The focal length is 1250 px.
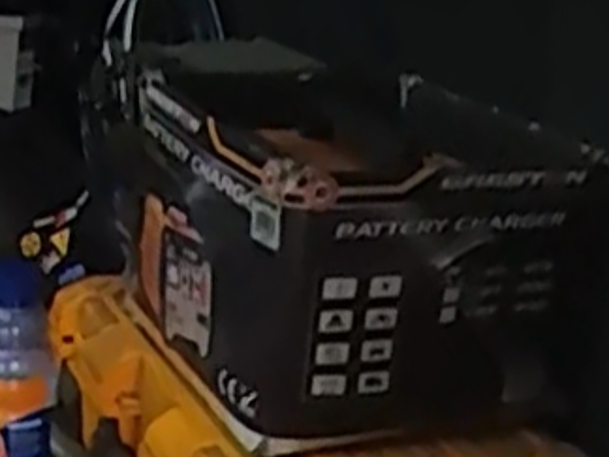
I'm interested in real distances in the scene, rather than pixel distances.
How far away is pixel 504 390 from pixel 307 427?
15.6 centimetres

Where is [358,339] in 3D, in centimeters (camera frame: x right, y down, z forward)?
(3.7, 7.6, 86.1)

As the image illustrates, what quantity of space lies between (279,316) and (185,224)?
0.496 feet

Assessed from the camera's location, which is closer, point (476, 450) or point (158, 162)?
point (476, 450)

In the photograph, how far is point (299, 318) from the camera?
84.2 cm

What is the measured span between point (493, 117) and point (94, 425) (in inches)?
16.68

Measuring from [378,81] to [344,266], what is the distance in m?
0.328

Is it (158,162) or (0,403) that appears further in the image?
(158,162)

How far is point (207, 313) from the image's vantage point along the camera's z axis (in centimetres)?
92.2

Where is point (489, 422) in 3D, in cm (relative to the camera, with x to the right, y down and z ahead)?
(13.7, 14.3, 93.6)

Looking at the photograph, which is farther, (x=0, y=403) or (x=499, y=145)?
(x=499, y=145)

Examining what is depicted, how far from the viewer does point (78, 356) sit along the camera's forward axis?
111.4 centimetres

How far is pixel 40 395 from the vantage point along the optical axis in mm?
909

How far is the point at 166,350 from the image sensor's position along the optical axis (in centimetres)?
100.2

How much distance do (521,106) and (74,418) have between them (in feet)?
1.526

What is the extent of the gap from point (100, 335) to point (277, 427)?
0.274 meters

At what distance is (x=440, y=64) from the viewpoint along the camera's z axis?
1.144 meters

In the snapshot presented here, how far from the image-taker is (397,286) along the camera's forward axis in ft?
2.814

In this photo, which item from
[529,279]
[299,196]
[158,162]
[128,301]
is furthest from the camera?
[128,301]

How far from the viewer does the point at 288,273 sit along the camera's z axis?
0.836 meters

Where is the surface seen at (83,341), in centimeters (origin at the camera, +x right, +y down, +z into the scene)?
(-19.7, 10.1, 110.8)

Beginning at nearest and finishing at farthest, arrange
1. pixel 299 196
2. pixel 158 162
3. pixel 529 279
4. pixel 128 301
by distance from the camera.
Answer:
pixel 299 196, pixel 529 279, pixel 158 162, pixel 128 301

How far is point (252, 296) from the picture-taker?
0.865 meters
